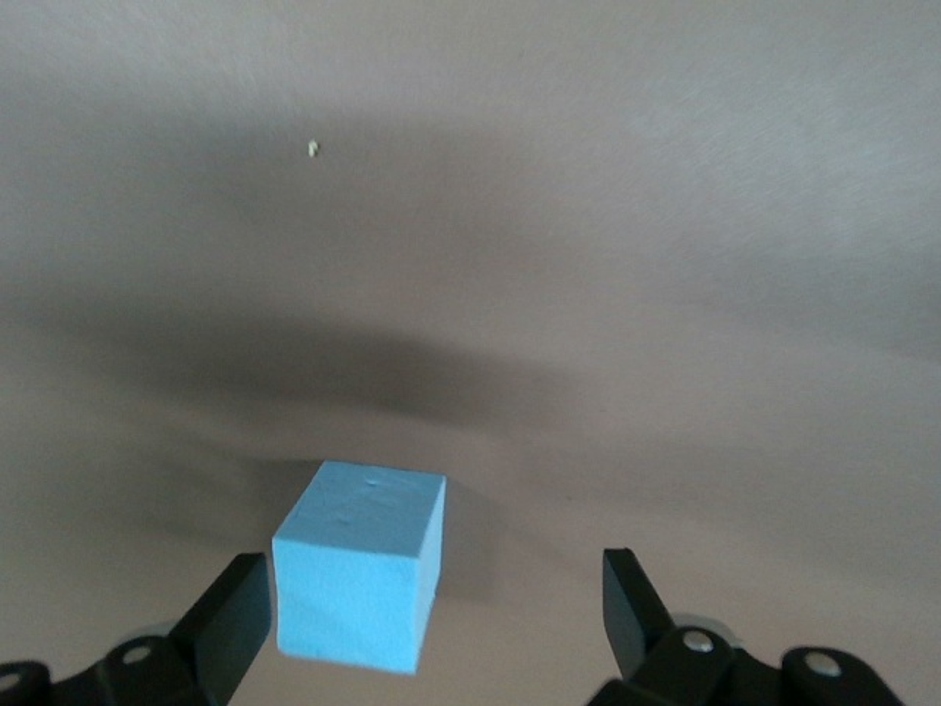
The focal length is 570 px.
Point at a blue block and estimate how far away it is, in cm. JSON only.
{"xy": [358, 544], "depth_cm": 21.1}
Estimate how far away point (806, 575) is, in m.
0.265
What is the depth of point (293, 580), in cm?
21.2
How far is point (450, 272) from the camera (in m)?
0.236
